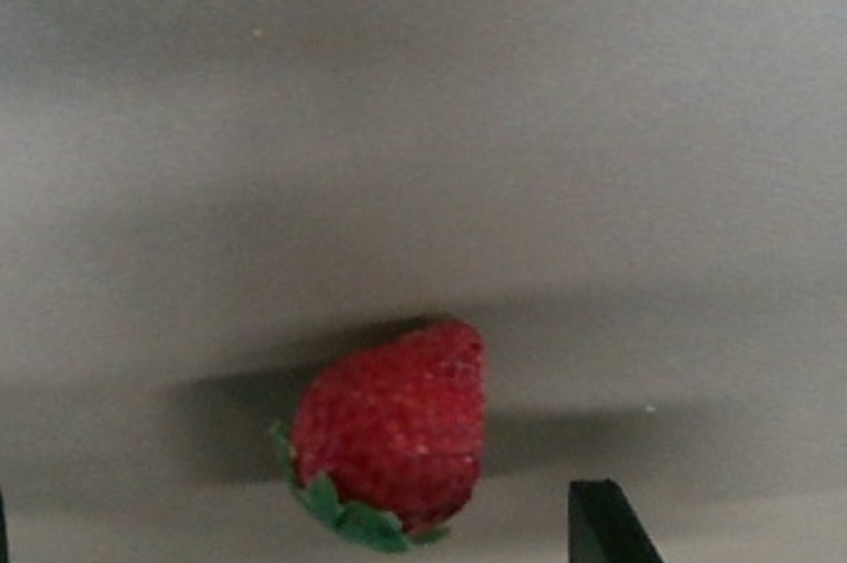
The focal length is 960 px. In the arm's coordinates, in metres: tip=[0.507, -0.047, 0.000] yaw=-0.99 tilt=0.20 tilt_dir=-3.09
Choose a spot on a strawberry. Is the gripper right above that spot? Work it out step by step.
Strawberry: at (381, 448)
Going straight down, the gripper lands at: (296, 467)
Gap right in the image ≈ 0.017 m
Gap up in the image ≈ 0.020 m
Image right, in the arm's axes = (cos(yaw), sin(yaw)) = (cos(-0.99), sin(-0.99)) = (0.549, -0.836)
Image up, in the arm's axes = (-sin(yaw), cos(yaw)) = (0.836, 0.549)
Move = gap right × image right + gap up × image up = 0.017 × (0.549, -0.836) + 0.020 × (0.836, 0.549) = (0.026, -0.003) m
Target = tip + move = (0.507, -0.047) + (0.026, -0.003) = (0.533, -0.050) m
Distance to move = √(0.026² + (-0.003)²) = 0.026 m
Lined up (within 0.02 m)? 0.026 ≥ 0.02, so no
